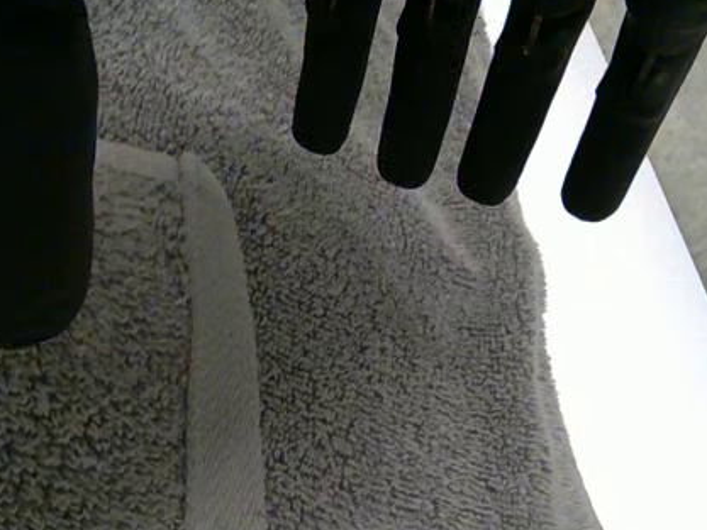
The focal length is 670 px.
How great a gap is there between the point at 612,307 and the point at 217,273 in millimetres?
256

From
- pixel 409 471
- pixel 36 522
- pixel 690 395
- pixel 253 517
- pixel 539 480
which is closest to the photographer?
pixel 36 522

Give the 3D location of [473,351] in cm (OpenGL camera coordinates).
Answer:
(4.1, -3.0, -23.1)

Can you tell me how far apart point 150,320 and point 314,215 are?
0.072 meters

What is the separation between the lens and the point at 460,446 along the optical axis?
204 millimetres

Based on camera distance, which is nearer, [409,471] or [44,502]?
[44,502]

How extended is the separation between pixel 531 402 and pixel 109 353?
15.7 cm

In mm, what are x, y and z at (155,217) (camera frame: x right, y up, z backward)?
(-48, 11, -161)

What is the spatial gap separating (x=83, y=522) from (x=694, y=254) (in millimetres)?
550

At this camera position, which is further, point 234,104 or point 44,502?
point 234,104

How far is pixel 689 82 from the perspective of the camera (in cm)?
60.4

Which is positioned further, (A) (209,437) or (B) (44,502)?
(A) (209,437)

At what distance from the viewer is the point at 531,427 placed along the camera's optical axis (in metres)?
0.234

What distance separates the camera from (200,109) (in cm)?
19.1

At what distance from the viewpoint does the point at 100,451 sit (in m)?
0.124

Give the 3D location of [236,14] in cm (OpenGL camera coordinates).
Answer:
(-3.8, 8.1, -21.9)

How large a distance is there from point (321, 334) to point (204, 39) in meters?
0.096

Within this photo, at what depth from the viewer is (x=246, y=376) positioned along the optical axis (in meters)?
0.157

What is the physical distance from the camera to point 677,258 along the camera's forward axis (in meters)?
0.516

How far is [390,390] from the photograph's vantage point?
0.192m

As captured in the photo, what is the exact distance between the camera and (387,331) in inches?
7.97

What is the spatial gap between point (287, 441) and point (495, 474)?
85mm

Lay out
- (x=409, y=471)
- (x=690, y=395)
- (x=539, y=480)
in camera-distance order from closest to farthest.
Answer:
(x=409, y=471)
(x=539, y=480)
(x=690, y=395)
